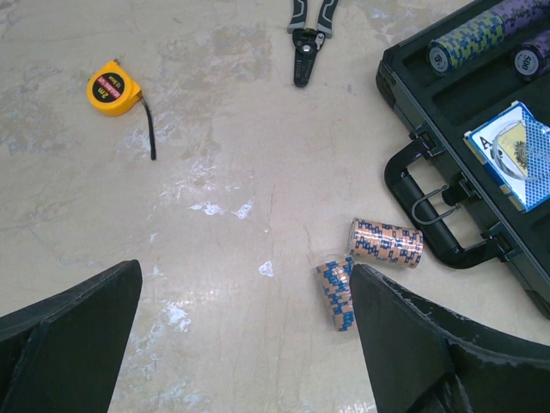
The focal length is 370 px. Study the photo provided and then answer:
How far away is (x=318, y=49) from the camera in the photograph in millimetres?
452

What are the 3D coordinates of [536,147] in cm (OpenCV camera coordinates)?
(24.7, -5.6, 35.5)

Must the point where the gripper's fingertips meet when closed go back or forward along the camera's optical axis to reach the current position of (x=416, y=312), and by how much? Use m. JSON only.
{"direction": "back", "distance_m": 0.055}

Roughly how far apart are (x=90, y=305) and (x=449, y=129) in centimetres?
37.0

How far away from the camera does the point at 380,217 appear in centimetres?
41.4

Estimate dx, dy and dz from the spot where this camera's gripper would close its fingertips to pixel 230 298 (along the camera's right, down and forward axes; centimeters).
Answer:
(-3.6, 7.5, 25.4)

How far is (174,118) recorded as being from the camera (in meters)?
0.448

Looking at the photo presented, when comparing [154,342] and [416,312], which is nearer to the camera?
[416,312]

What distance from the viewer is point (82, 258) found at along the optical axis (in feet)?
1.366

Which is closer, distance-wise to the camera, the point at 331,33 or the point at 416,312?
the point at 416,312

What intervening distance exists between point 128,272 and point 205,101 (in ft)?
1.162

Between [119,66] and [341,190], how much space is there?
304 millimetres

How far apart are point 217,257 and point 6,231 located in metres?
0.257

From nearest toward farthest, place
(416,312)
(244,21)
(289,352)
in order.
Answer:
(416,312) < (289,352) < (244,21)

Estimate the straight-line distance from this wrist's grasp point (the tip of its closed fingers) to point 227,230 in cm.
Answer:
27.3

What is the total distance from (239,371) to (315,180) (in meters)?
0.223

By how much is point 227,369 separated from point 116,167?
26.4 cm

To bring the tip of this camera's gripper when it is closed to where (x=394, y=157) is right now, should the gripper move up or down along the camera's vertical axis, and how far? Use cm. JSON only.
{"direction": "up", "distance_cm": 7.7}

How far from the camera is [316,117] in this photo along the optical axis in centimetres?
44.1

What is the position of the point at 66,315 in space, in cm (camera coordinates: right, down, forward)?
(-5.2, 2.7, 8.9)

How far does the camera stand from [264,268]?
407 millimetres

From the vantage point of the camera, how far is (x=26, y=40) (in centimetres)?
47.9

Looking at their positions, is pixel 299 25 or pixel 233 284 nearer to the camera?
pixel 233 284

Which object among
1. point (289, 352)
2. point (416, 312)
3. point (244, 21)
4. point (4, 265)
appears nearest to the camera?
point (416, 312)

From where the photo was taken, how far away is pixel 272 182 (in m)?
0.427

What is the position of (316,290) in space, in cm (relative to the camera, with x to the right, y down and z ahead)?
(4.5, 9.0, 40.0)

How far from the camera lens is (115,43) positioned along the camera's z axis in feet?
1.550
